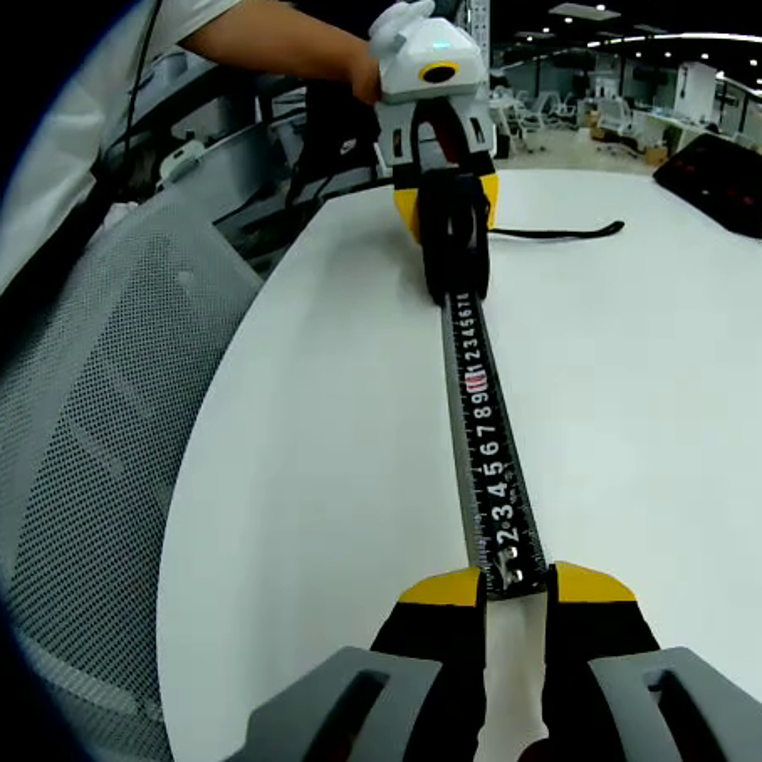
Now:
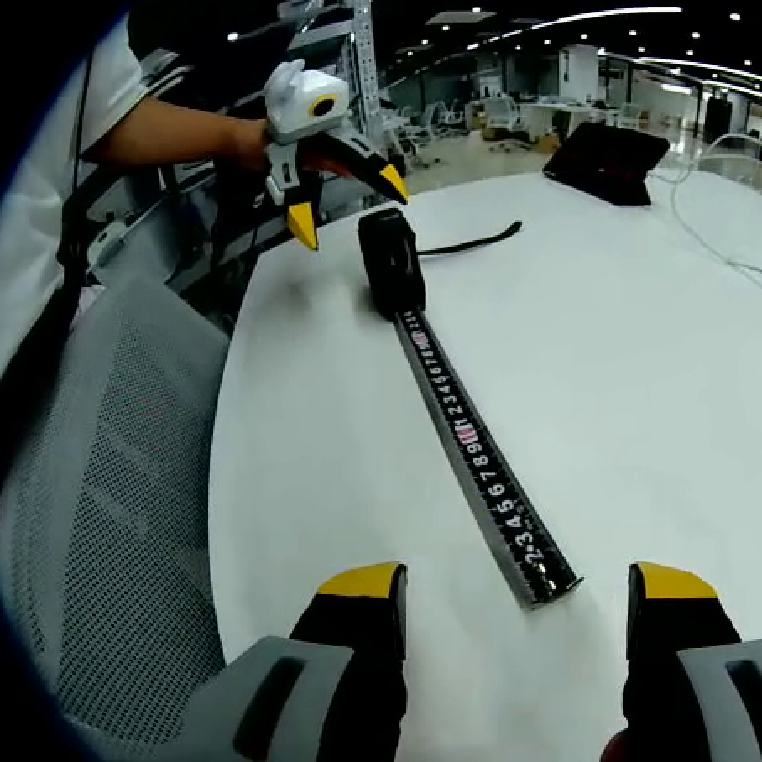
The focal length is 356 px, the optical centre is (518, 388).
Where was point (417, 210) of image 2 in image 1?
[510, 187]
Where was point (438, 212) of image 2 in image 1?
[535, 194]
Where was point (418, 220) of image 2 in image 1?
[507, 197]
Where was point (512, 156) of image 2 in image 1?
[618, 161]
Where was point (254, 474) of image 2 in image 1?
[232, 451]
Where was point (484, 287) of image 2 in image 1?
[565, 289]
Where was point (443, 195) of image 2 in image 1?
[543, 178]
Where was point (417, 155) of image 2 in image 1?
[523, 139]
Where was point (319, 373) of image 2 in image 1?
[339, 348]
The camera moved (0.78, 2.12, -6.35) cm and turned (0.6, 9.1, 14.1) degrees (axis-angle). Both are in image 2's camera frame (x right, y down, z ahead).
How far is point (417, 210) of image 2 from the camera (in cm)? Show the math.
Match in image 1: (510, 187)
Lens distortion: too large to triangulate
Estimated depth ≈ 48.7 cm
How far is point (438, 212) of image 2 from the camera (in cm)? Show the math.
Match in image 1: (535, 194)
Lens distortion: too large to triangulate
Estimated depth ≈ 46.8 cm
